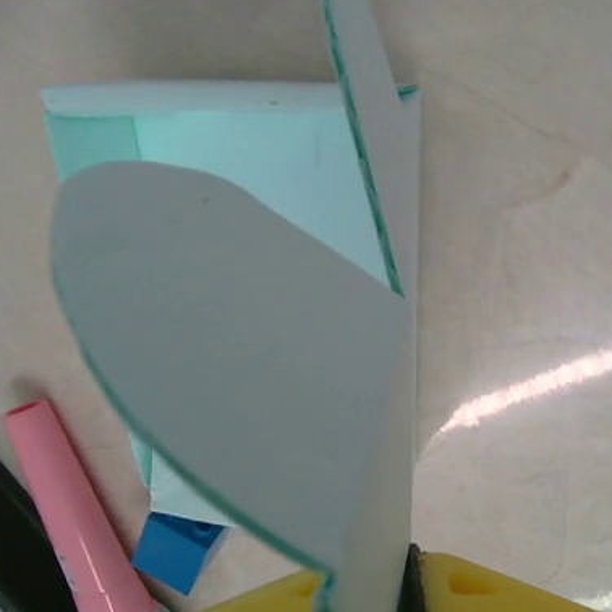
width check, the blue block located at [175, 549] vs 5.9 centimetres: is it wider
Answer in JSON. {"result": false}
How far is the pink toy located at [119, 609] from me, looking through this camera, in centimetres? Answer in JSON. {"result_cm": 32.0}
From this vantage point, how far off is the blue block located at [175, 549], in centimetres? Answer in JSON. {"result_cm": 28.8}
